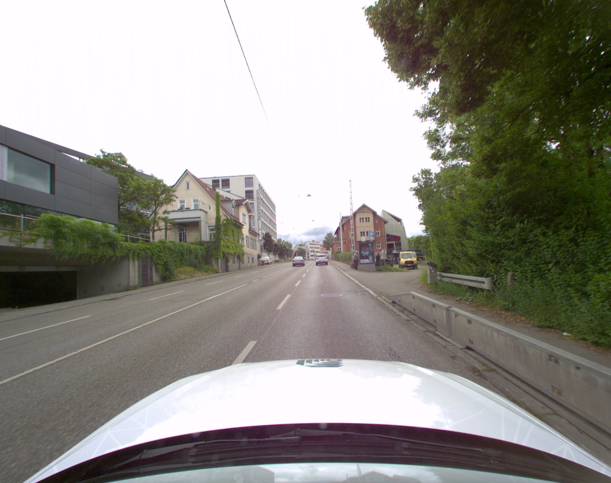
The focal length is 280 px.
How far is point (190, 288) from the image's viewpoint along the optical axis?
16.6m

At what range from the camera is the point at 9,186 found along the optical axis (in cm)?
1729

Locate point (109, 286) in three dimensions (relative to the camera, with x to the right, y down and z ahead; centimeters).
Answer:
(-1329, 302, 1948)

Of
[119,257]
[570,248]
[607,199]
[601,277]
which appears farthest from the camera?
[119,257]

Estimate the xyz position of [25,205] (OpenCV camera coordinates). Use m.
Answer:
(-17.51, -2.15, 18.30)

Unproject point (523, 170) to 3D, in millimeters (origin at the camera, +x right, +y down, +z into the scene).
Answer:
(5616, -1801, 7071)

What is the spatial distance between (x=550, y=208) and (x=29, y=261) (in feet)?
74.2

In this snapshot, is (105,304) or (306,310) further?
(105,304)

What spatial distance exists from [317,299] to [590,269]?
22.3 feet

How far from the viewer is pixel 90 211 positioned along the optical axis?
76.0 feet

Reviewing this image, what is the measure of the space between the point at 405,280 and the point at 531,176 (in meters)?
8.76

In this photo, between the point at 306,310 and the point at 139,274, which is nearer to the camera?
the point at 306,310

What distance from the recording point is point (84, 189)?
2279 cm

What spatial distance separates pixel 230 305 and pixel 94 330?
336 cm

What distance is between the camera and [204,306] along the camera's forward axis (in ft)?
28.7

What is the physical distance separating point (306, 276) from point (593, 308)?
52.7 feet

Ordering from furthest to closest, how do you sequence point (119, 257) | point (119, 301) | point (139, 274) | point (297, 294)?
point (139, 274) > point (119, 257) > point (119, 301) > point (297, 294)

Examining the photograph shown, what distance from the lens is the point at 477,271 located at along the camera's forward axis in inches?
331

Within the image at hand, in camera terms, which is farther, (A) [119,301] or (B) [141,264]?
(B) [141,264]

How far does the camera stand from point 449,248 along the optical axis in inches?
392

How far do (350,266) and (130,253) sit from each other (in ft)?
64.4

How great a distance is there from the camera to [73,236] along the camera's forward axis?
16371 millimetres

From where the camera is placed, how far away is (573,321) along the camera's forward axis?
433cm
